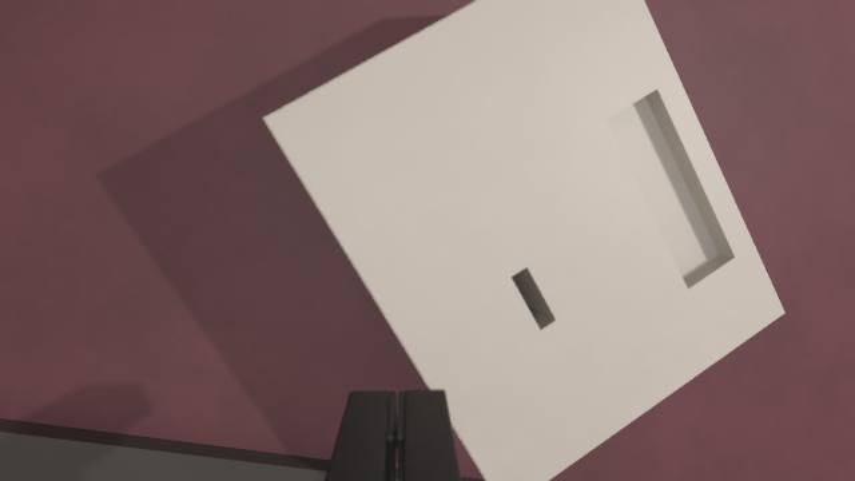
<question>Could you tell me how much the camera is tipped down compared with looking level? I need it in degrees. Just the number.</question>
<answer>77</answer>
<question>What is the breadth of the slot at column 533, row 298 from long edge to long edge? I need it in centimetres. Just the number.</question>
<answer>0.5</answer>
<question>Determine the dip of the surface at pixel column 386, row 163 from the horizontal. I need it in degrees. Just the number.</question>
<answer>0</answer>
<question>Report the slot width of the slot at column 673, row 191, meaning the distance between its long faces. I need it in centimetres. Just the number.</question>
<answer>1.9</answer>
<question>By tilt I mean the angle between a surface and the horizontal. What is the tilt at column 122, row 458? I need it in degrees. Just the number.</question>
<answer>0</answer>
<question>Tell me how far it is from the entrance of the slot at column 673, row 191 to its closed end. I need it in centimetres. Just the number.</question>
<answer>0.7</answer>
